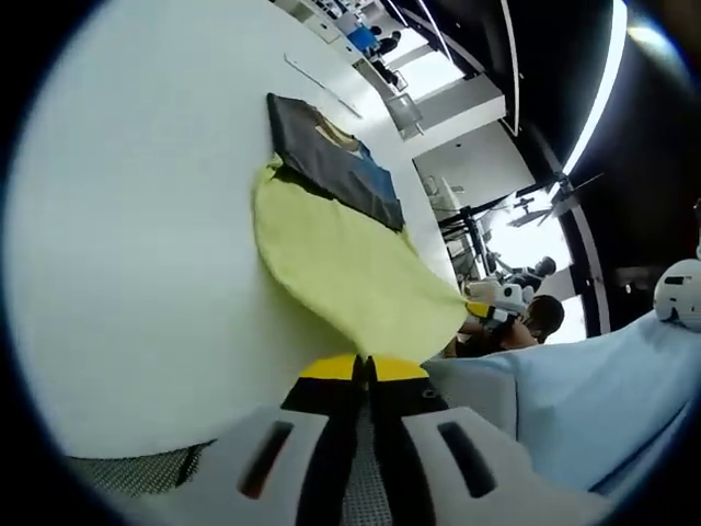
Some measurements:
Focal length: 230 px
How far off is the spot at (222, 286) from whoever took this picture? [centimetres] Roughly 14.4 cm.
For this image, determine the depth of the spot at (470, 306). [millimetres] That's 407 mm.
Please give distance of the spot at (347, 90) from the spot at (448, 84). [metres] Close to 5.372 m.
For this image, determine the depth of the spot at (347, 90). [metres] Its depth is about 0.593 m.
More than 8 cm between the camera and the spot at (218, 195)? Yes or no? Yes.
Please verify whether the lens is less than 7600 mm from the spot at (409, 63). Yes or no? Yes.
